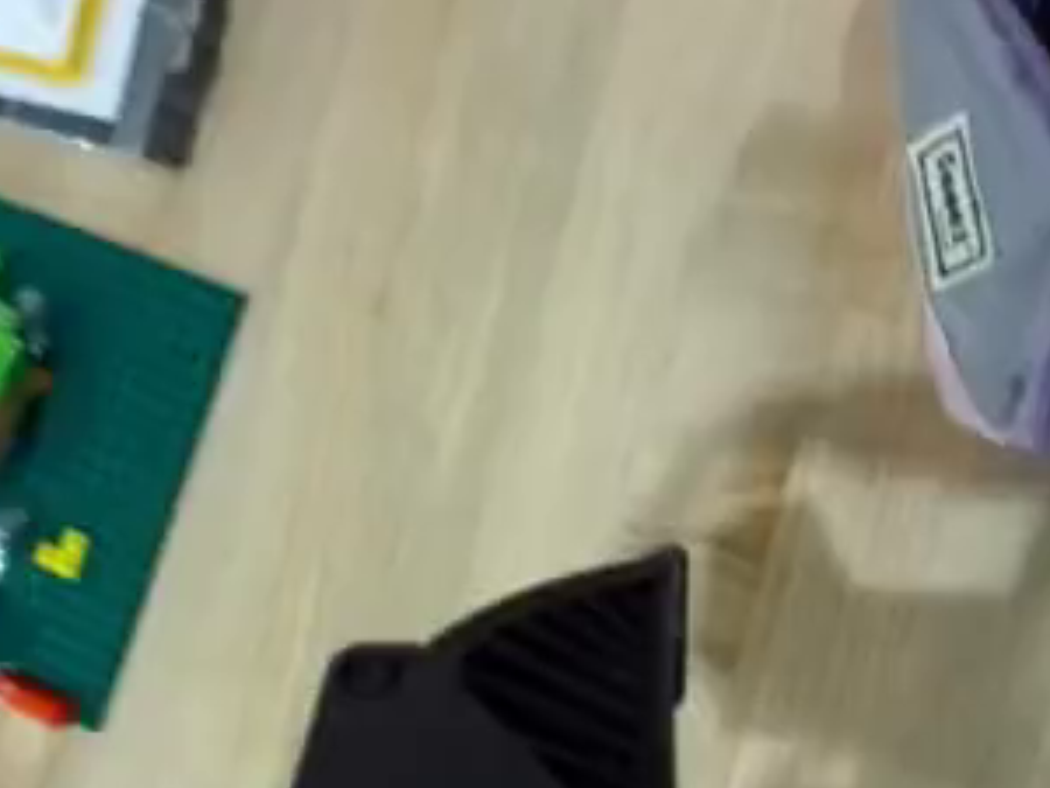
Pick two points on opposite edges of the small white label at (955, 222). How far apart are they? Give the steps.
Physical size ≈ 3.8 cm
Opposite edges: (941, 127), (963, 276)
Apparent size = √((963 − 941)² + (276 − 127)²) = 151 px
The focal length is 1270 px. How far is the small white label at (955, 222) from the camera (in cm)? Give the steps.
Depth = focal length × physical size / apparent size = 1270 × 3.8 / 151 = 32.0 cm
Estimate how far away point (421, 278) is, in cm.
41.3
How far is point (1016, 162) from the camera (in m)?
0.294
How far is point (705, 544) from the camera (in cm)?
38.9
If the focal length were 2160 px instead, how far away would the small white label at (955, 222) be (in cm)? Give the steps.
Depth = focal length × physical size / apparent size = 2160 × 3.8 / 151 = 54.4 cm
